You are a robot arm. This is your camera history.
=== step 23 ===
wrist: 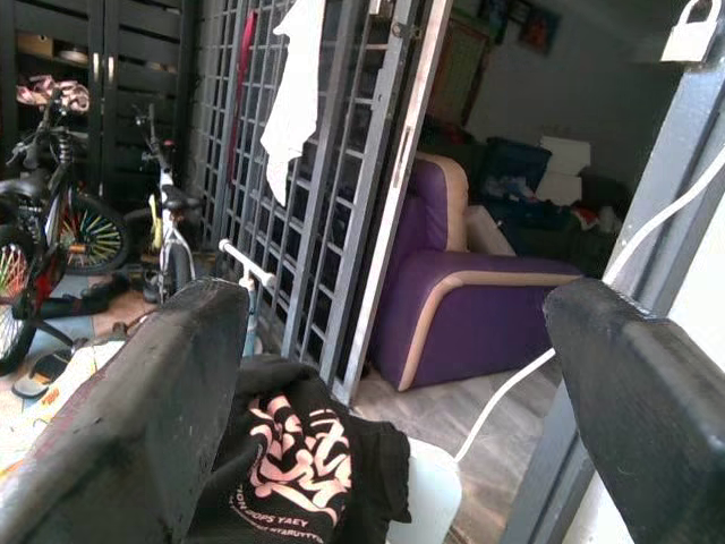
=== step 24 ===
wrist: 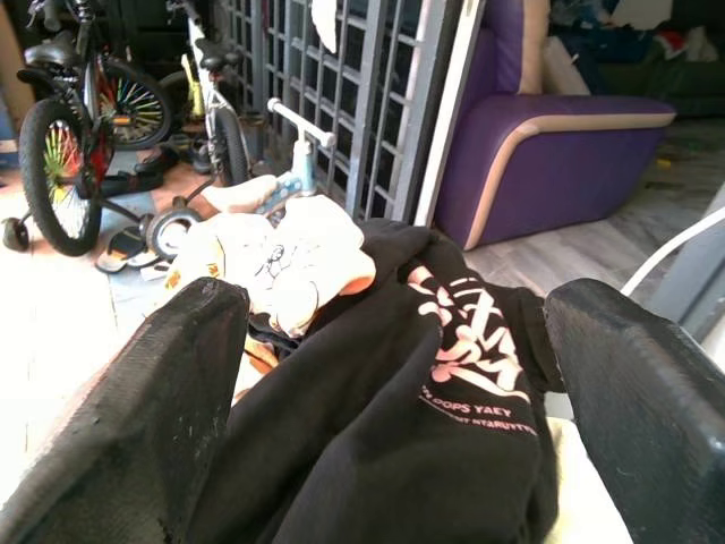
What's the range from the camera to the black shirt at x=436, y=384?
0.27 meters
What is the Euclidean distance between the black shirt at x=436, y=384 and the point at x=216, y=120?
1.49 meters
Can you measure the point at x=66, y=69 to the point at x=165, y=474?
1.65 meters
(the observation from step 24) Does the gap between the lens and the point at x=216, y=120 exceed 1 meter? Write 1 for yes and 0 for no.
1
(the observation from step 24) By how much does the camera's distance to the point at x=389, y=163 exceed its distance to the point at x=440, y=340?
1.02 meters
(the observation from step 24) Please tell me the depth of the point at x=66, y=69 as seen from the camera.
1.34 meters
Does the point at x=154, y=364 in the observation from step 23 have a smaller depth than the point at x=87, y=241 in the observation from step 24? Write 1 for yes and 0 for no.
1
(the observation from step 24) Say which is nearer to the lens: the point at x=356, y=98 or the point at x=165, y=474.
the point at x=165, y=474
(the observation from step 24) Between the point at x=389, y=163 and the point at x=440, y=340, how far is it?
1.08 meters
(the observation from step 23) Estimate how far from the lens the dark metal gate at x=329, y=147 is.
1.32 meters
